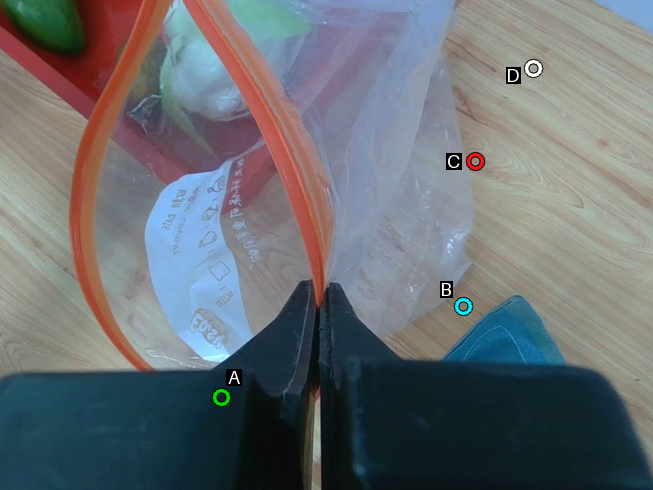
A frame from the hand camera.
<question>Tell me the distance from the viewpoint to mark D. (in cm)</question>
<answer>35.9 cm.</answer>
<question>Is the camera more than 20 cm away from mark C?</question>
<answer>Yes.</answer>
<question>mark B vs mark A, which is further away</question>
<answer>Mark B.</answer>
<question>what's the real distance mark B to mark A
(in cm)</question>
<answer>32.8 cm.</answer>
